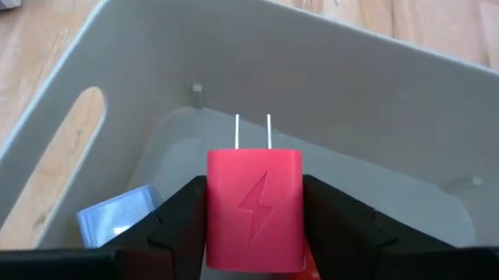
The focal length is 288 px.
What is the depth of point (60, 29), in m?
0.176
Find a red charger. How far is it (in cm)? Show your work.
Pixel: (254, 207)
Edge pixels: (207, 193), (302, 193)
Span in pixels = 302 - 207 = 95 px
True span ≈ 3.1 cm
Depth = focal length · true span / span in pixels = 288 · 3.1 / 95 = 9.4 cm
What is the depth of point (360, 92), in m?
0.111
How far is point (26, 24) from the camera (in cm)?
17.5
